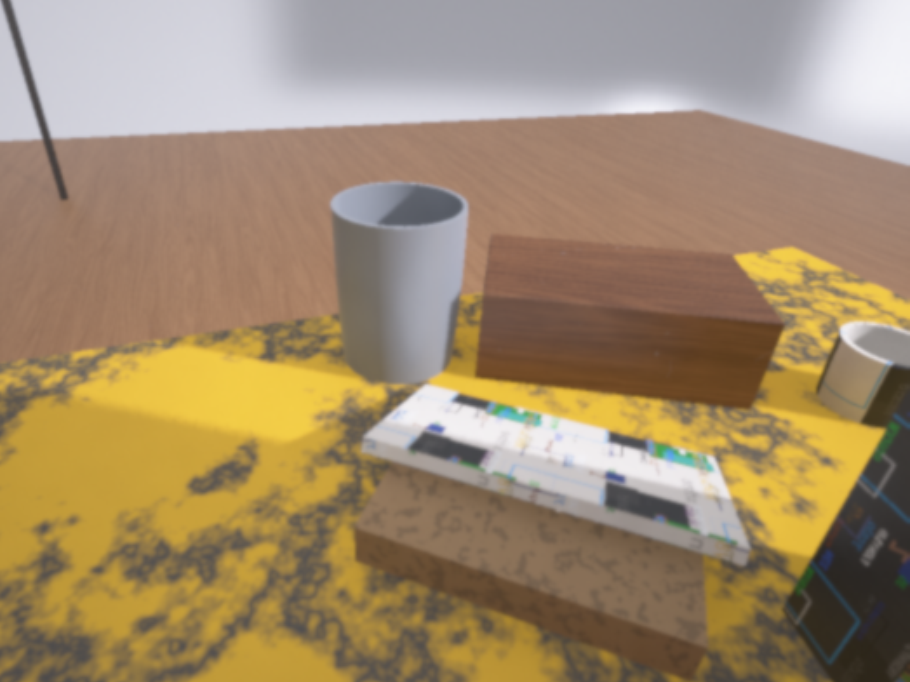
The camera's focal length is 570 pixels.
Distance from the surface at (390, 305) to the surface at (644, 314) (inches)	4.5
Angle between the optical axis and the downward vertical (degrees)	57
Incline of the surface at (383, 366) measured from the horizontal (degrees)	86
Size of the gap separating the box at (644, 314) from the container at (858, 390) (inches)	1.5
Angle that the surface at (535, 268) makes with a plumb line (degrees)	90
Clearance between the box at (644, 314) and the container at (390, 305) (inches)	0.4
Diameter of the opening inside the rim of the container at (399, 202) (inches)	2.3
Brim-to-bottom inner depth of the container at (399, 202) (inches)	3.2
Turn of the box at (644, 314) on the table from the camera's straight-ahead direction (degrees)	86
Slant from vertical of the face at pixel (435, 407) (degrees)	71
